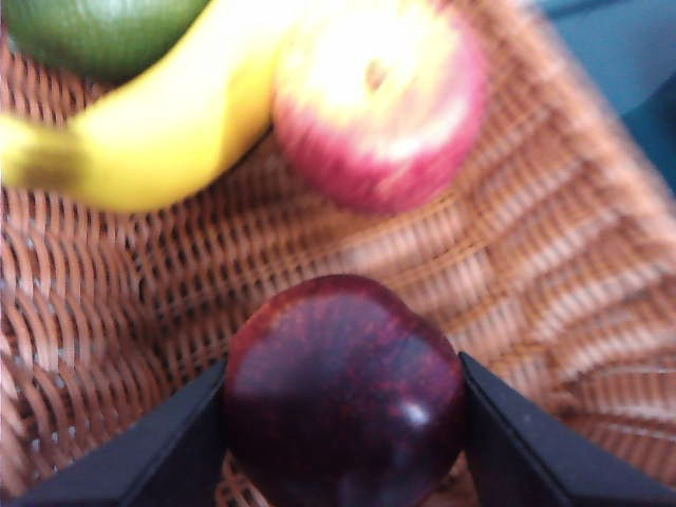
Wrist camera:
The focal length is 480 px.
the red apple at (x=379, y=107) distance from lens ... 6 inches
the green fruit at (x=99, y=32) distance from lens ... 7 inches
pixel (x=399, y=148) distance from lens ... 5 inches
